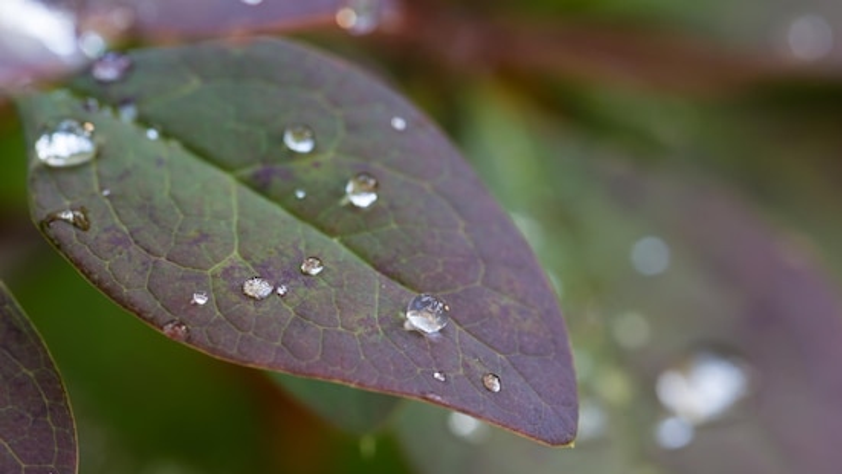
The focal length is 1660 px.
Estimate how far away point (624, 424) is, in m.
0.079
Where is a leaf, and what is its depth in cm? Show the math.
Location: (268, 233)
Opposite edges: (25, 100), (570, 366)
Size in pixels = √((570 - 25)² + (366 - 100)²) = 606 px
Actual size ≈ 2.2 cm
Distance from the camera = focal length × actual size / size in pixels = 1660 × 2.2 / 606 = 6.0 cm
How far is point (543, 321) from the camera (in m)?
0.060
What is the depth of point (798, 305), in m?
0.085
